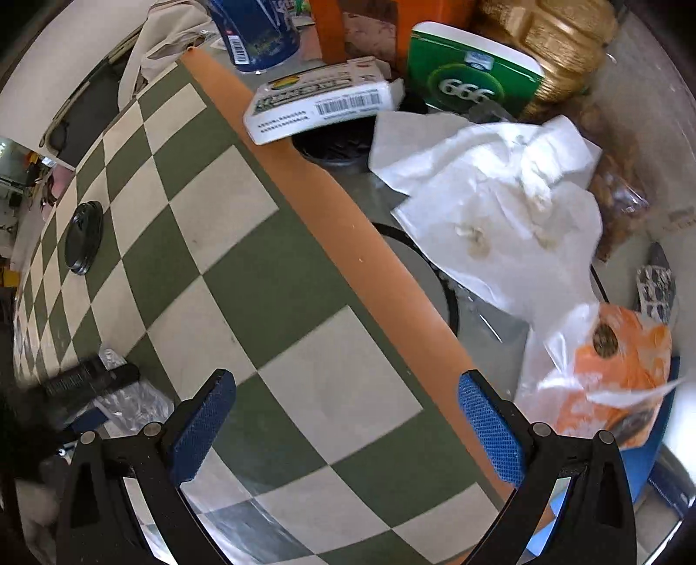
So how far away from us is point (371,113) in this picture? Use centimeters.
14.2 cm
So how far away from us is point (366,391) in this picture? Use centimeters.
16.6 cm
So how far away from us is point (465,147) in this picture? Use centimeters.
11.9 cm
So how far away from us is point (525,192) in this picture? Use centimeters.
11.5 cm
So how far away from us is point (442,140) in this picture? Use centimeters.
12.1 cm
